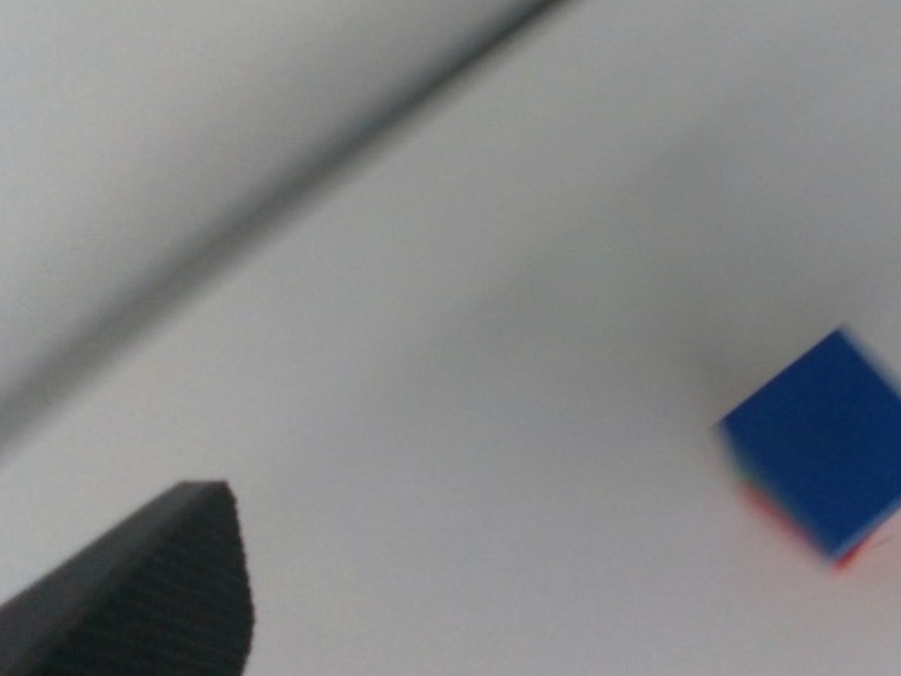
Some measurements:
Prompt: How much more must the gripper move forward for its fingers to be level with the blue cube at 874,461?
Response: The blue cube at 874,461 is 16.3 cm ahead.

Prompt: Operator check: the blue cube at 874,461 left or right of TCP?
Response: Right, I think.

